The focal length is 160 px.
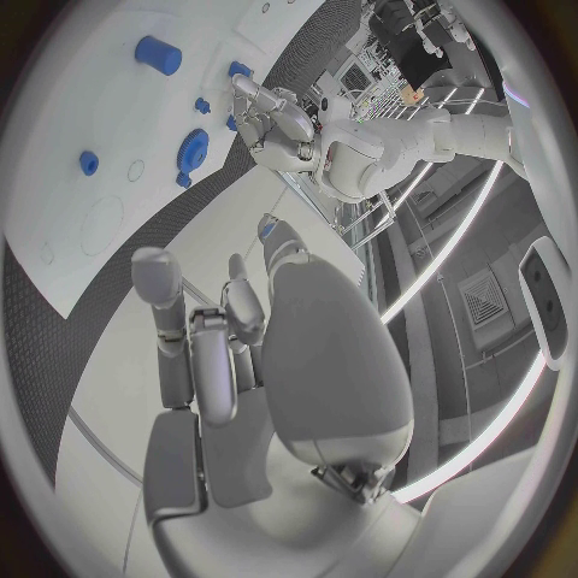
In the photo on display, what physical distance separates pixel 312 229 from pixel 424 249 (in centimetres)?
262.4

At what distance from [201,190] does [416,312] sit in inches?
122.36

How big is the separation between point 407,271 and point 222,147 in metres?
3.21

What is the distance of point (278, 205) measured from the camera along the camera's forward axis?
119.8 cm

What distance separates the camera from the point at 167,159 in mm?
163

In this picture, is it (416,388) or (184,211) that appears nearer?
(184,211)

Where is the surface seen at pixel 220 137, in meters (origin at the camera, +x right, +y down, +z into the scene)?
(-0.123, -0.240, 0.254)

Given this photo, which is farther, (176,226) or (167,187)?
(176,226)

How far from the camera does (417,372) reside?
1871 millimetres

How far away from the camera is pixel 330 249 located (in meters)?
1.31

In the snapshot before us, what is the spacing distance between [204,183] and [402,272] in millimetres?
3235

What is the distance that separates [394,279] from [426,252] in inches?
30.93

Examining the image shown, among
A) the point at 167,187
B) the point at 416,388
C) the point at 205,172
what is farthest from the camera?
the point at 416,388

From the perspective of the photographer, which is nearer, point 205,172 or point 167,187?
point 167,187

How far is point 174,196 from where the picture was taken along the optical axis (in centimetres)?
23.9

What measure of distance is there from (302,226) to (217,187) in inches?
35.45

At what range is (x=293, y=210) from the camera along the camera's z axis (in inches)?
48.10

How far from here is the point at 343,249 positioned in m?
1.34

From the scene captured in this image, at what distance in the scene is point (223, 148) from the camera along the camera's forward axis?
29.6 cm

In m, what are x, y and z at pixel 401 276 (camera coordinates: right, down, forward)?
(2.157, -0.201, 2.522)

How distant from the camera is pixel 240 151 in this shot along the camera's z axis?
0.39 metres

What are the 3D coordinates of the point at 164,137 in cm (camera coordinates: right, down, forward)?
(-14.4, -14.7, 13.1)

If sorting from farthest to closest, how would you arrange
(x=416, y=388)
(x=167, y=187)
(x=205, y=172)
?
(x=416, y=388)
(x=205, y=172)
(x=167, y=187)
